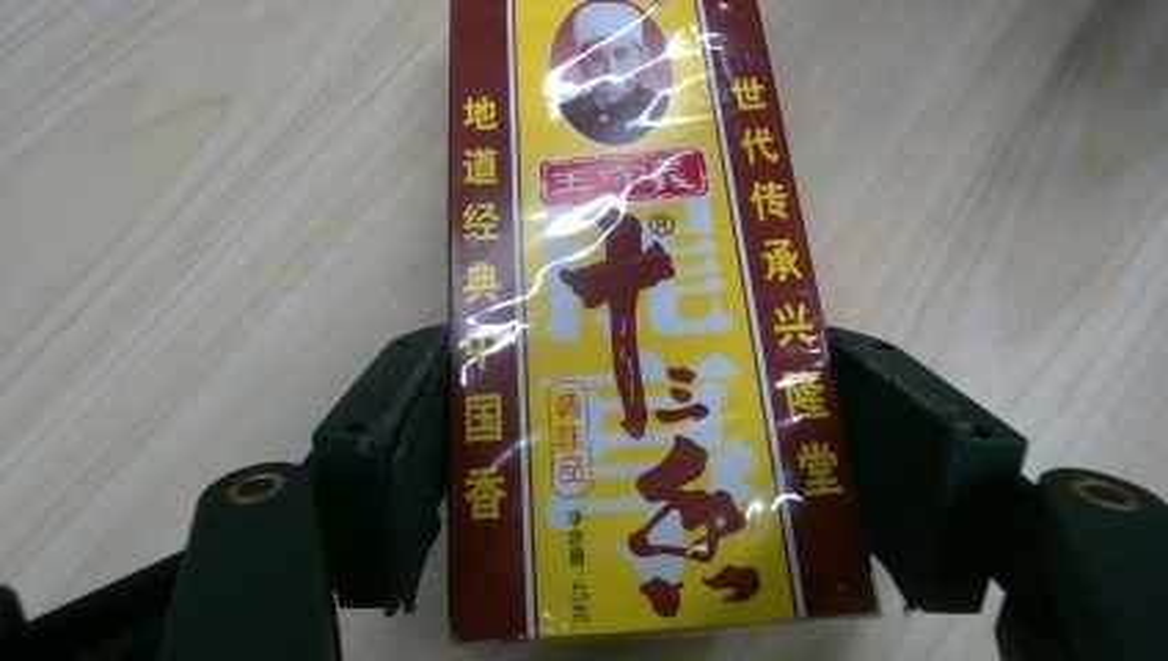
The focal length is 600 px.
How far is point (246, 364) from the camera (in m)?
0.12
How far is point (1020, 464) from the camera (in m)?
0.06
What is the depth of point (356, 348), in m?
0.12
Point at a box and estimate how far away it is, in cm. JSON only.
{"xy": [651, 502], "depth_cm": 7.5}
